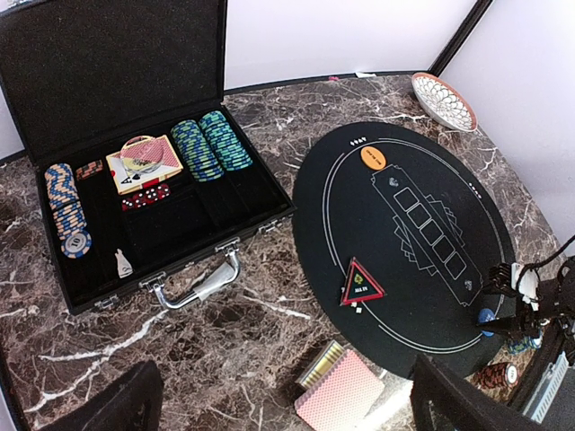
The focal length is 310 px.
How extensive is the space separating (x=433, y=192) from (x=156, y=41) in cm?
51.1

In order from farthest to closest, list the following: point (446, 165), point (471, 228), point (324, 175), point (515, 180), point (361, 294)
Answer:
point (515, 180) → point (446, 165) → point (471, 228) → point (324, 175) → point (361, 294)

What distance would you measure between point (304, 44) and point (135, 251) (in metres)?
0.48

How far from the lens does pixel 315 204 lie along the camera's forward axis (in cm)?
43.9

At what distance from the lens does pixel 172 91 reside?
39.2 centimetres

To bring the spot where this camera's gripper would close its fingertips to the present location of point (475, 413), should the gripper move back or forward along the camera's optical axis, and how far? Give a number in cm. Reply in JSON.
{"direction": "back", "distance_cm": 3.9}

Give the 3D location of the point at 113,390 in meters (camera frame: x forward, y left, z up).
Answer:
(0.068, 0.046, -0.048)

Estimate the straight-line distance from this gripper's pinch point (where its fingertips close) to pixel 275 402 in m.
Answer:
0.26

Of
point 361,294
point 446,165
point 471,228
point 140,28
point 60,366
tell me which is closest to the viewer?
point 60,366

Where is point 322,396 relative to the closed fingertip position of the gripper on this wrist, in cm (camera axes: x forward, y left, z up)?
(19.2, -4.2, -13.5)

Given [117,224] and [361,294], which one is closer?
[117,224]

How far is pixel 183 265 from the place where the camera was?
0.33 m

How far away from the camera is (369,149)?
0.53m

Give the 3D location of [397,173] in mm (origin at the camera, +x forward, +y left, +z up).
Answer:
(517, -209, 76)

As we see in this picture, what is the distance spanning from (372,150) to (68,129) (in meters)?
0.48

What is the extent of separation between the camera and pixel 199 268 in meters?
0.35

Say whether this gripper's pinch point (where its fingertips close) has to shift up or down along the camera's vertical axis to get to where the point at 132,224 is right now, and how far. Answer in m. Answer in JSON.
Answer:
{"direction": "up", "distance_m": 0.045}

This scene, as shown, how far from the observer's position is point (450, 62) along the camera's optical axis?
2.629 feet

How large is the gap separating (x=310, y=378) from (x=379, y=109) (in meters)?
0.53

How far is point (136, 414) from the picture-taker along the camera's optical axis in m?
0.07

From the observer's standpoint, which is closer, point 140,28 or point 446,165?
point 140,28

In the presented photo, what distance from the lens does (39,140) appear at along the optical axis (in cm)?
30.4

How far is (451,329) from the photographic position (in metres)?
0.40

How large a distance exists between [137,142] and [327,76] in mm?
457

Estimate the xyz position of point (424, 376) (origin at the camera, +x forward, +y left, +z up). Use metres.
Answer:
(0.081, -0.046, -0.051)

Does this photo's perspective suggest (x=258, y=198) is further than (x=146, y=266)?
Yes

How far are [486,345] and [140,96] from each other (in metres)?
0.65
